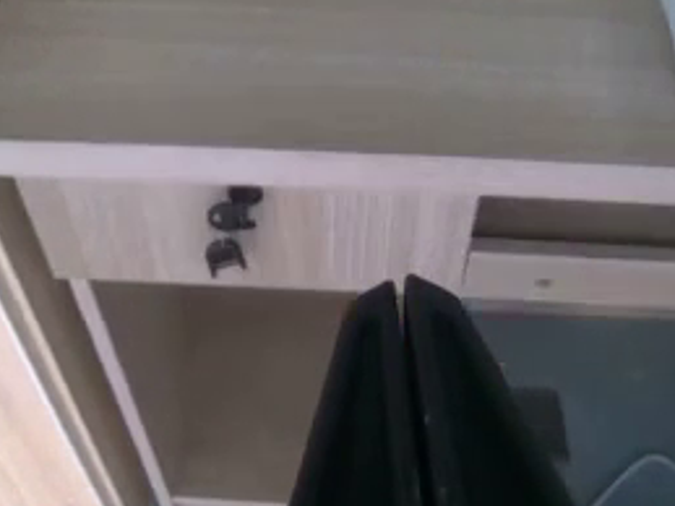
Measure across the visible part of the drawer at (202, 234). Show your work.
Physical size ≈ 29.3 cm
Edges: (38, 228), (468, 245)
Apparent size = √((468 - 38)² + (245 - 228)²) = 430 px
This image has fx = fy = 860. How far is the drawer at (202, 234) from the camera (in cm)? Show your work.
Distance from the camera = focal length · physical size / apparent size = 860 · 29.3 / 430 = 58.6 cm
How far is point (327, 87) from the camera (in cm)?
53.1
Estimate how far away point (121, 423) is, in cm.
91.3
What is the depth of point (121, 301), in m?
0.763
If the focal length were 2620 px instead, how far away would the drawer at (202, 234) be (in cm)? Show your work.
Distance from the camera = focal length · physical size / apparent size = 2620 · 29.3 / 430 = 178.5 cm
